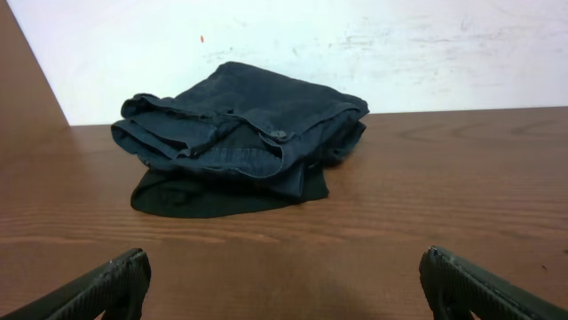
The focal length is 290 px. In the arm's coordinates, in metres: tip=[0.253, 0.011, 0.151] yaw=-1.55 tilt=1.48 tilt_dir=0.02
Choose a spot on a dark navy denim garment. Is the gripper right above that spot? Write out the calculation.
Dark navy denim garment: at (300, 116)
Where the gripper would land: below the picture
Error right in the picture ≈ 0.017 m
Error up in the picture ≈ 0.271 m
Picture right, in the arm's axes = (cos(yaw), sin(yaw)) = (cos(-1.55), sin(-1.55)) = (0.021, -1.000)
Picture up, in the arm's axes = (-sin(yaw), cos(yaw)) = (1.000, 0.021)
Move = error right × picture right + error up × picture up = 0.017 × (0.021, -1.000) + 0.271 × (1.000, 0.021) = (0.271, -0.011) m
Goal = tip + move = (0.253, 0.011) + (0.271, -0.011) = (0.524, 0.000) m
Length of the move = √(0.271² + (-0.011)²) = 0.271 m
Lined up (within 0.02 m)? 0.271 ≥ 0.02, so no
